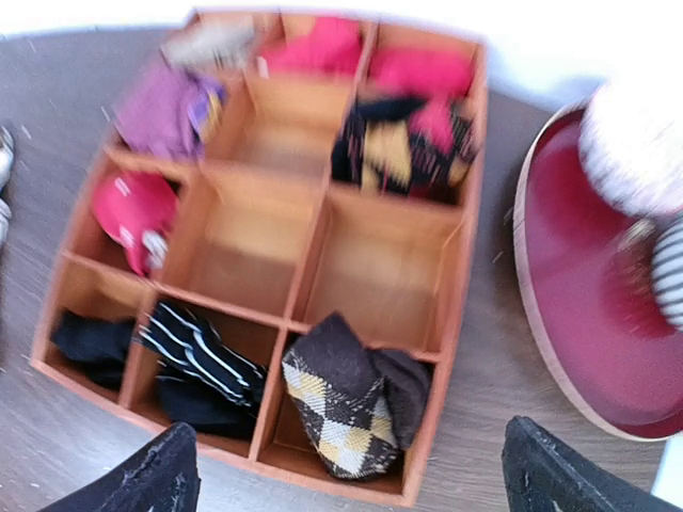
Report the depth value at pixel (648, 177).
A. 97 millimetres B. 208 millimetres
B.
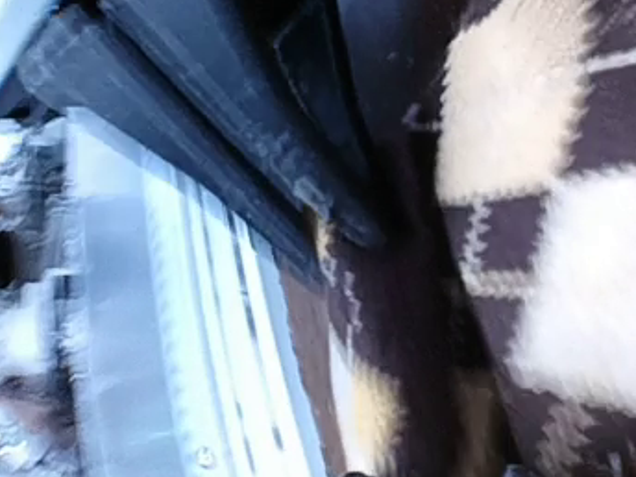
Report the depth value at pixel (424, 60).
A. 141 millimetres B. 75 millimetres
A.
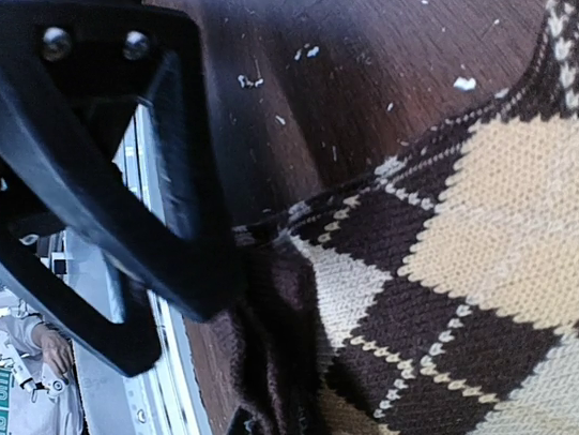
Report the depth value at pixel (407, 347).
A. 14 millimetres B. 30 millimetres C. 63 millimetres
C.
